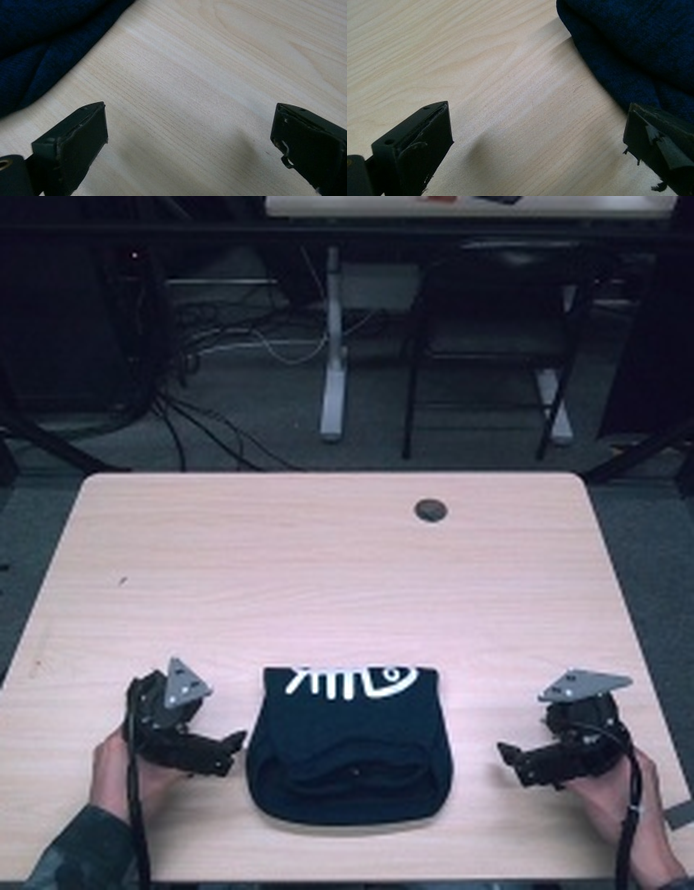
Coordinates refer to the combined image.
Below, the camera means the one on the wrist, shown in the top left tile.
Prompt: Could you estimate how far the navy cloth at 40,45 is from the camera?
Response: 12.0 cm

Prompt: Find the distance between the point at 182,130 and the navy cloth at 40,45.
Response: 11.2 cm

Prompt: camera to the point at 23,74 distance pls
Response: 11.3 cm

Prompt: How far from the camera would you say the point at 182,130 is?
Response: 11.4 cm

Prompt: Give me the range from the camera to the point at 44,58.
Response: 12.0 cm

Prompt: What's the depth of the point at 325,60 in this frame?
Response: 13.2 cm

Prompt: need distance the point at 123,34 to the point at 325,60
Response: 15.6 cm

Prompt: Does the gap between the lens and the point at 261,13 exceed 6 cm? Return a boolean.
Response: true

